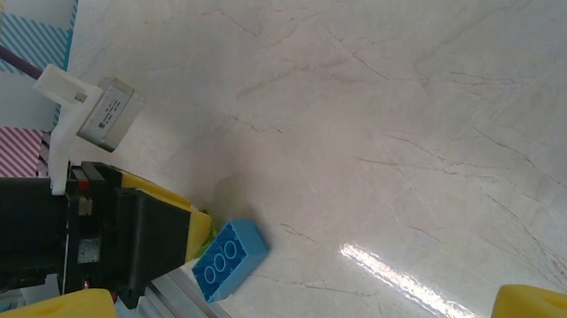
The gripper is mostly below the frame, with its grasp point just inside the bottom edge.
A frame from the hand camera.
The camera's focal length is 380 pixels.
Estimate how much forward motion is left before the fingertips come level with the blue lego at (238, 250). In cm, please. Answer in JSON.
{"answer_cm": 15}

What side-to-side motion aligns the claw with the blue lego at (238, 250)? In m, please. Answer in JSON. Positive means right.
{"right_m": -0.04}

